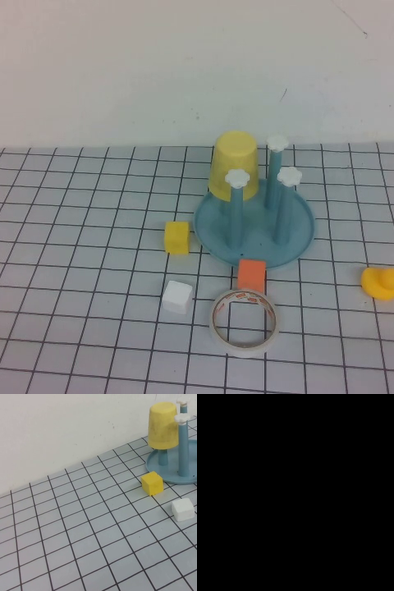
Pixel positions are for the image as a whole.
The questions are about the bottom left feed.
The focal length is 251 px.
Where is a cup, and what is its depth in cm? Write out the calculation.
Position in the image: (163, 425)
Edges: (163, 402), (163, 449)
Size in the image = 449 − 402 = 47 px
Physical size ≈ 10.1 cm
Distance from the camera = focal length × physical size / size in the image = 251 × 10.1 / 47 = 53.9 cm
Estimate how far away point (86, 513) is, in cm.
53.8
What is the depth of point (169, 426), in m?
0.532
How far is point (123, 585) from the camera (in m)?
0.395
